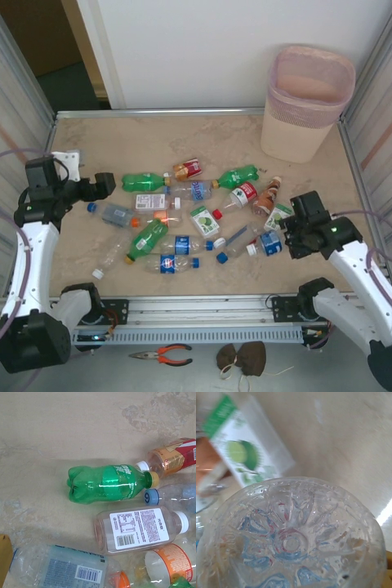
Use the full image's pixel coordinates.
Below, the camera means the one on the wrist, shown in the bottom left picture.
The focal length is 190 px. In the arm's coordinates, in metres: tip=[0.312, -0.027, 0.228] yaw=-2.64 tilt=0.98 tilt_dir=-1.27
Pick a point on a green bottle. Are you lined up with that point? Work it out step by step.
Green bottle: at (109, 483)
Spot straight below the gripper: (64, 559)
Offset right in the image ≈ 0.059 m
Offset up in the image ≈ 0.108 m
Image right, in the arm's axes = (cos(yaw), sin(yaw)) = (cos(-2.64), sin(-2.64)) = (-0.877, -0.481)
Image up, in the arm's axes = (-sin(yaw), cos(yaw)) = (0.481, -0.877)
Move = offset right × image right + offset up × image up = 0.059 × (-0.877, -0.481) + 0.108 × (0.481, -0.877) = (0.000, -0.123) m
Target = tip + move = (0.312, -0.027) + (0.000, -0.123) = (0.312, -0.150) m
Distance to move = √(0.000² + (-0.123)²) = 0.123 m
Lined up (within 0.02 m)? 0.123 ≥ 0.02, so no
